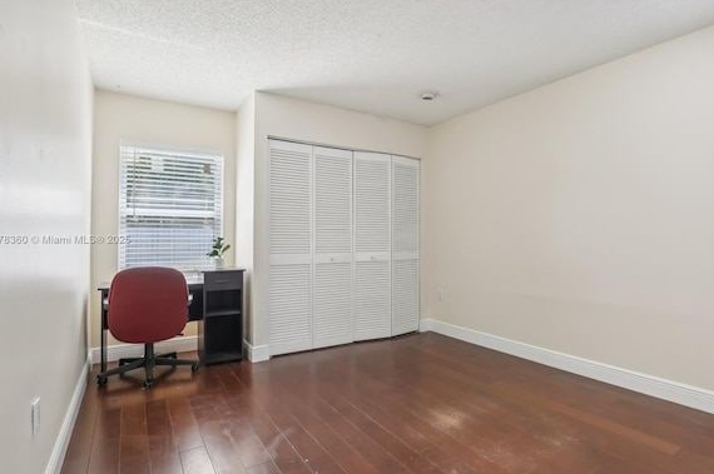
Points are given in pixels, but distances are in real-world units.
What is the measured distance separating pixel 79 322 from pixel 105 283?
81 centimetres

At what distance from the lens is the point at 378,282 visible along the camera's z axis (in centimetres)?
443

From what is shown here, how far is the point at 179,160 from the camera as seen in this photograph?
13.3ft

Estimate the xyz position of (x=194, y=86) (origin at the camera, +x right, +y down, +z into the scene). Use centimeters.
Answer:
(-147, -137, 363)

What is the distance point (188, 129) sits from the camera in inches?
162

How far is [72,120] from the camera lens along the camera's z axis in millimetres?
2442

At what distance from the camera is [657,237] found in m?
2.73

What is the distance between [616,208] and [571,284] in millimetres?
721

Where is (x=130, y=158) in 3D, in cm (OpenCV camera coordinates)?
(-216, -75, 383)

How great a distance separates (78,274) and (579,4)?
375cm

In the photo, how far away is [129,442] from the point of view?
2216 mm

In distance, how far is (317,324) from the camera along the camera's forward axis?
4029 millimetres

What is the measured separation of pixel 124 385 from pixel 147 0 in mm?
2708

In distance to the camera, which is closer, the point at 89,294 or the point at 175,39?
the point at 175,39

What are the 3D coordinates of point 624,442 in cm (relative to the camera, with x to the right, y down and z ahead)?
(150, 115, 212)

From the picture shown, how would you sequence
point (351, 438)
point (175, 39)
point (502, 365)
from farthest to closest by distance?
point (502, 365)
point (175, 39)
point (351, 438)

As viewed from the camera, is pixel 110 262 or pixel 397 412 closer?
pixel 397 412

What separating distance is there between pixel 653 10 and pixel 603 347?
2.38 metres

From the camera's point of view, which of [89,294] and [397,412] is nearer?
[397,412]

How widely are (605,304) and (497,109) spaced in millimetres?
2121

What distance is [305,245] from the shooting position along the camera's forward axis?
13.0 feet

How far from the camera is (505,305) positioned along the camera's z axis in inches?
151

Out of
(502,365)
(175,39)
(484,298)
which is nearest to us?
(175,39)
